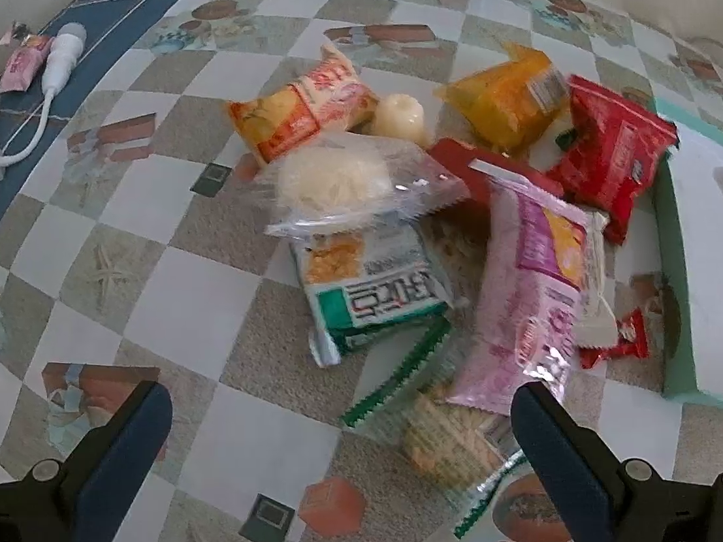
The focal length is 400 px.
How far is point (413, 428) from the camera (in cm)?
16.1
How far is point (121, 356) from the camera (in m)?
0.200
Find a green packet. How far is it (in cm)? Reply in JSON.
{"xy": [371, 282], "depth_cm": 18.2}
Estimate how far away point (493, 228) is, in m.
0.167
